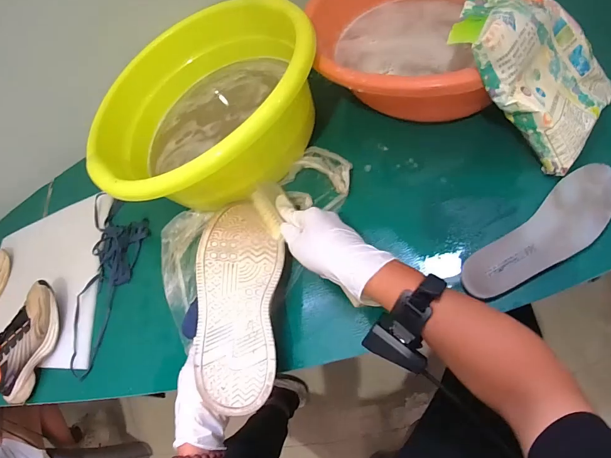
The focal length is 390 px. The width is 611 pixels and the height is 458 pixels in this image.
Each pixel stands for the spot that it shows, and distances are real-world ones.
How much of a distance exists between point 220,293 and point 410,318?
0.696ft

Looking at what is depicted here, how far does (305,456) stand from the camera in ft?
3.20

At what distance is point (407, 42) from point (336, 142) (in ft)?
0.66

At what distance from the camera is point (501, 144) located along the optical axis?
1.518 feet

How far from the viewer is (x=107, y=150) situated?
563mm

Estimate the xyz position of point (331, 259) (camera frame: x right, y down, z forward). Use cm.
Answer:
(2.7, 3.2, 40.2)

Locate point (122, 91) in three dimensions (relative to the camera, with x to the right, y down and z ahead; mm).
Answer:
(-305, -243, 577)

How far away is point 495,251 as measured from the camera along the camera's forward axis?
0.42 m

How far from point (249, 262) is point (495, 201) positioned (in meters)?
0.32

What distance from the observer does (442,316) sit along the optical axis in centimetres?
32.4

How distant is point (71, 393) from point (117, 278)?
237 millimetres

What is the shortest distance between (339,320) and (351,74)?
11.72 inches

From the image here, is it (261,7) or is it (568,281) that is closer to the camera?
(568,281)

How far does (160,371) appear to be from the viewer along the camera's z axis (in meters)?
0.52

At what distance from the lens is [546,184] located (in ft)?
1.40

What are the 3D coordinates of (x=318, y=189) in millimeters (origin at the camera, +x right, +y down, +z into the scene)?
(19, -55, 541)

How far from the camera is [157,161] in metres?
0.62

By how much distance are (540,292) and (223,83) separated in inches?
23.39

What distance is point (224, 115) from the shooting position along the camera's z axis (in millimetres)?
614
